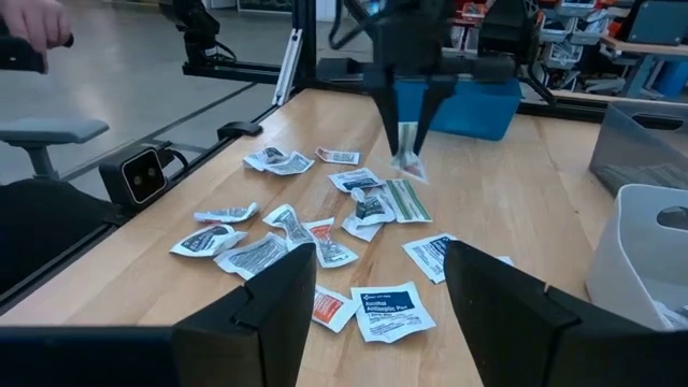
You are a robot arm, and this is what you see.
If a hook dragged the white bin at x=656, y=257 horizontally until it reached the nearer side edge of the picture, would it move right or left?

Right

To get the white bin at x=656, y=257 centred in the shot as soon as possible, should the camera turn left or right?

Right

